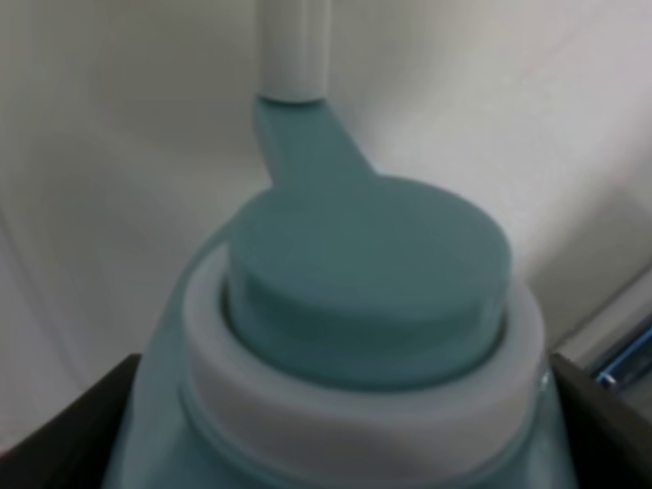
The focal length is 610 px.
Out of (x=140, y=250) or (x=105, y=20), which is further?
(x=140, y=250)

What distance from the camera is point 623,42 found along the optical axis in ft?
0.52

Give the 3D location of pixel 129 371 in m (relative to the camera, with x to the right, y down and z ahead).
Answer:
(-0.037, 0.023, 0.118)

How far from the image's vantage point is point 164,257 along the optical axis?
0.19 m

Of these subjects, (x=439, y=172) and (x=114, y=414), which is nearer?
(x=114, y=414)

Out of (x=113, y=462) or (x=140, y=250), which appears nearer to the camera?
(x=113, y=462)

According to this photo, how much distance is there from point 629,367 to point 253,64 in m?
0.14

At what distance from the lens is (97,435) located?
0.337 ft

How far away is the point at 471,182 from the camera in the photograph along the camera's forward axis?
0.586 ft

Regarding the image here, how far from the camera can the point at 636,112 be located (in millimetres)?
166

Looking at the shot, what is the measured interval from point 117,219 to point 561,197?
132mm

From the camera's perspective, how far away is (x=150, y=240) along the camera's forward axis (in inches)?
7.49

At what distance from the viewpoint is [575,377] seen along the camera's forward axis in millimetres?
109

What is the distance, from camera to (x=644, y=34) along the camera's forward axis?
15.8 cm

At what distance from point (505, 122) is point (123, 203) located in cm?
11.4

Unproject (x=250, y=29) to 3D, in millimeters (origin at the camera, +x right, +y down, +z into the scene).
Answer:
(-20, -59, 165)

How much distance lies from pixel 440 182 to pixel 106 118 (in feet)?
0.32

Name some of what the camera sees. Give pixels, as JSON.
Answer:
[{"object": "sharpener", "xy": [357, 307]}]
